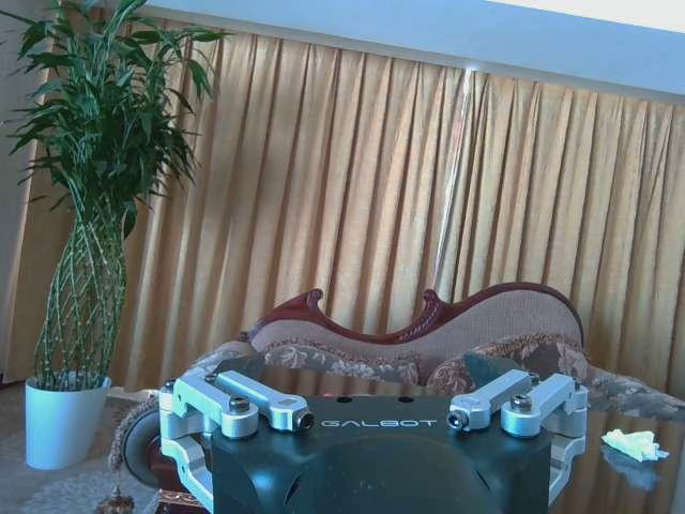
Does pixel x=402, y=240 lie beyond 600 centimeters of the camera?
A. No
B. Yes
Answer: A.
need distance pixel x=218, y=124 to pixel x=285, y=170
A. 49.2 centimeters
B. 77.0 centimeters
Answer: A.
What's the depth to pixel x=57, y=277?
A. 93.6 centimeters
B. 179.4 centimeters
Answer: B.
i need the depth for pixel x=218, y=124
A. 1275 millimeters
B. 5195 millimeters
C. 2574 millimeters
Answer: C.
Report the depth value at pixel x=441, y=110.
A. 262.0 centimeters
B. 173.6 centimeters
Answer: A.
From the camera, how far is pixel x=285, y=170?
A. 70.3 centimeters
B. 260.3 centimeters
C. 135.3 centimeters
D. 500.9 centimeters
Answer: B.
